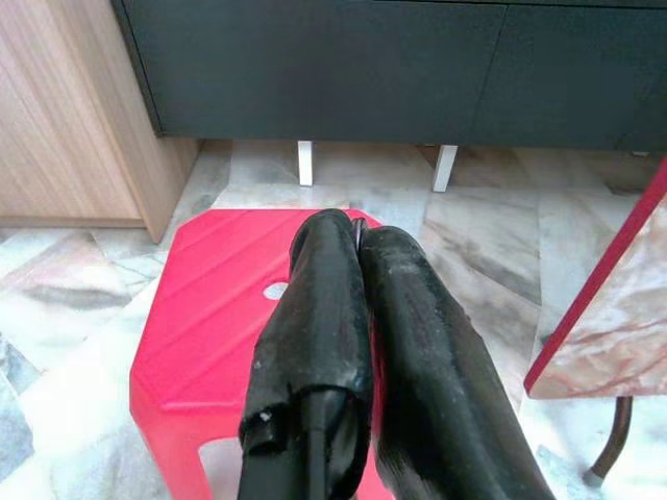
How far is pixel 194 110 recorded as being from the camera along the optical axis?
3.256 ft

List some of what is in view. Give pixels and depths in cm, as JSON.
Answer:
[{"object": "stool", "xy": [225, 314], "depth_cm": 41.7}]

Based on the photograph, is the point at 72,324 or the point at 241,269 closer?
the point at 241,269

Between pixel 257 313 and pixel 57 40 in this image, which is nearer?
pixel 257 313

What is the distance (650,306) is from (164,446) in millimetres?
515

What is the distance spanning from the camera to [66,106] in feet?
2.666

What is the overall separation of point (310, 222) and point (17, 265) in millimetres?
1227

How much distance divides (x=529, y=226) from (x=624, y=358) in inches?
27.46

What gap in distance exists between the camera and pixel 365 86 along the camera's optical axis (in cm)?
94.2

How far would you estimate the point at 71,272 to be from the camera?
102.3cm

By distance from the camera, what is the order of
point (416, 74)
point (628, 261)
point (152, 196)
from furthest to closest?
1. point (152, 196)
2. point (416, 74)
3. point (628, 261)

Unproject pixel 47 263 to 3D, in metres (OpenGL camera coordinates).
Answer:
(-0.709, -0.051, -1.043)

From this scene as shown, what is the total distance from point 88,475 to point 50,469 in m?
0.068

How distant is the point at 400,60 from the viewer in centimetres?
90.0

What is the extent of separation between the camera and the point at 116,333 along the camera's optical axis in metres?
0.908

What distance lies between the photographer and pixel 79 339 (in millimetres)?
899

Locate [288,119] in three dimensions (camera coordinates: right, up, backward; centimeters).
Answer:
(-10.4, 29.5, -100.5)

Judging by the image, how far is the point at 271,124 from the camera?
1016mm
